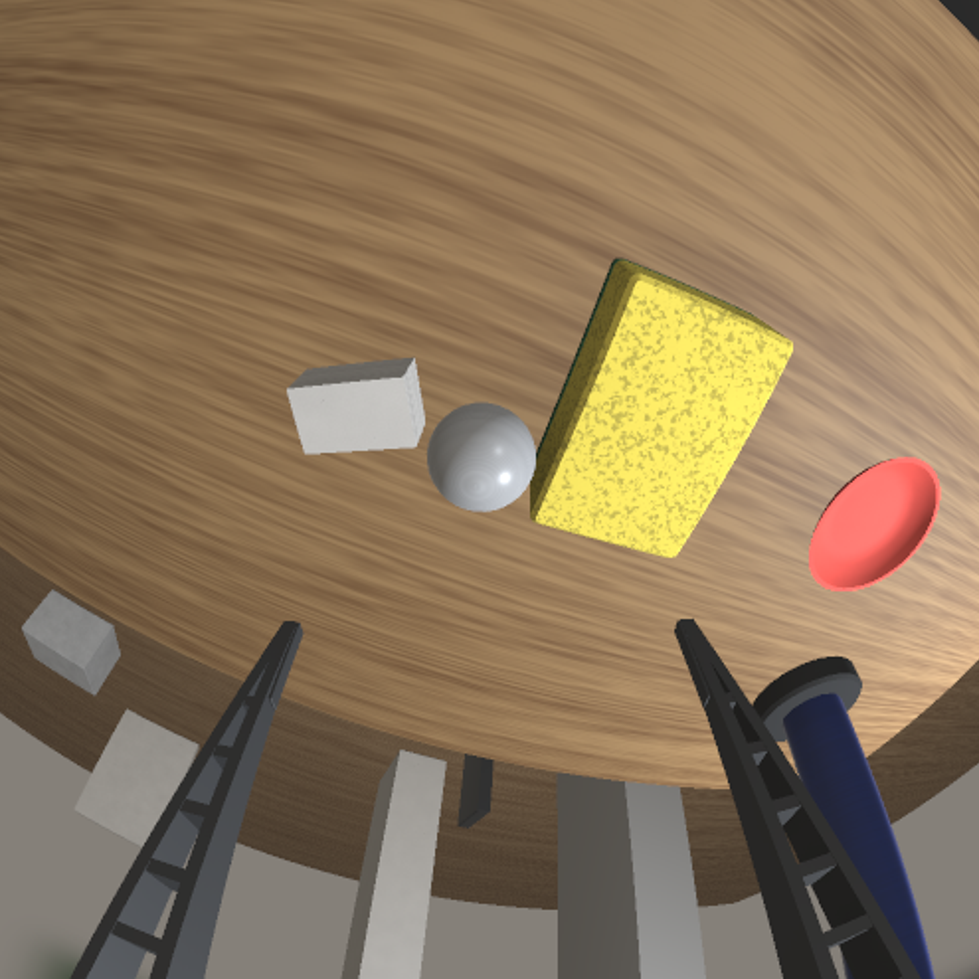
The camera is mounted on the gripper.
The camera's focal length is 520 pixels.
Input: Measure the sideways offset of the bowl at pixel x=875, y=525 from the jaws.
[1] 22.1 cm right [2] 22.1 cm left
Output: 1
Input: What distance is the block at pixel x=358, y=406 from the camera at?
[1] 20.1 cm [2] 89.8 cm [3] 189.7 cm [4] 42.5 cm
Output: 1
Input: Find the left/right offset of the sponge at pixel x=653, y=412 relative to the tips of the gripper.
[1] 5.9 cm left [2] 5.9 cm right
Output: 2
